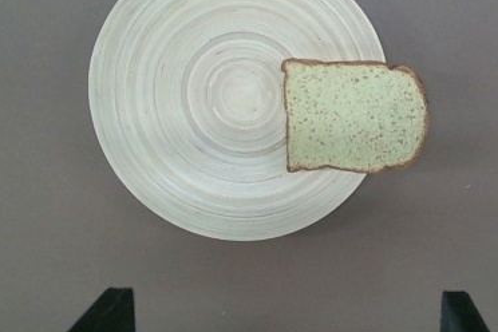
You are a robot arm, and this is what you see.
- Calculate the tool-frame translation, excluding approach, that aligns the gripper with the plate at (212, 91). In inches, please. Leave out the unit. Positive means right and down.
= -4.2, -1.7
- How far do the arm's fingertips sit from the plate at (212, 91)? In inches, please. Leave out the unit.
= 15.9
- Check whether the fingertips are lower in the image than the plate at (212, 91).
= yes
